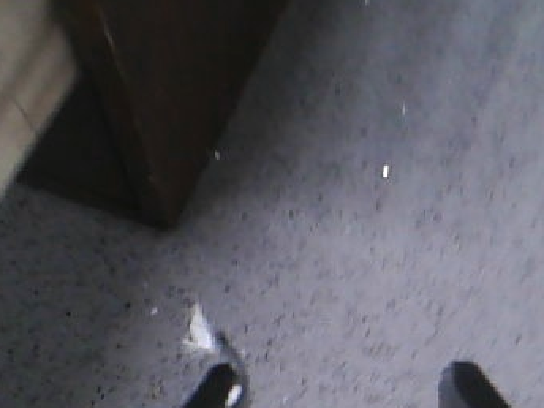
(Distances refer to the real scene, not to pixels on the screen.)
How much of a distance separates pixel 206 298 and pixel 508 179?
0.501 feet

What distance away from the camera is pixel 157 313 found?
33.9 centimetres

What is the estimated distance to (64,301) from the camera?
1.123 ft

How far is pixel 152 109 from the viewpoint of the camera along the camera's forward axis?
0.277 meters

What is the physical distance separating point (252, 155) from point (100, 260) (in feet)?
0.276

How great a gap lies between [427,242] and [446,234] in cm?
1.0

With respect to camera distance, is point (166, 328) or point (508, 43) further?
point (508, 43)

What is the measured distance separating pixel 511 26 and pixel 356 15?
83mm

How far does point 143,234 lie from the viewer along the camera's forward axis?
0.355 meters

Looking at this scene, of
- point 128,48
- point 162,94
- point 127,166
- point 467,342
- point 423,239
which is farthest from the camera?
point 423,239

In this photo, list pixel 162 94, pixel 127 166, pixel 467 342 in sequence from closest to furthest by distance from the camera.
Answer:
1. pixel 162 94
2. pixel 127 166
3. pixel 467 342

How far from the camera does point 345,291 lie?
34.1 centimetres

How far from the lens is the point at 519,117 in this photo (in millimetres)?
381

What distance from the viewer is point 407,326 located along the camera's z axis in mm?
334

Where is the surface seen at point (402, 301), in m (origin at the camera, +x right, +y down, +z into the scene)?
(0.057, 0.043, 0.339)

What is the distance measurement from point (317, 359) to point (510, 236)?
0.107 m

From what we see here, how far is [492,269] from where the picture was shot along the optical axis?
0.345 meters

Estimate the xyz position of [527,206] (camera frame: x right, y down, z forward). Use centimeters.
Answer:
(12.0, 0.1, 35.9)

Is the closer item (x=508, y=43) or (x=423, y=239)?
(x=423, y=239)

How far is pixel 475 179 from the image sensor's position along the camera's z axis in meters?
0.365

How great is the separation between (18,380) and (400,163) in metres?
0.192

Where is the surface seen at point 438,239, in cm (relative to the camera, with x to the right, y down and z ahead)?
(7.6, 1.6, 35.2)
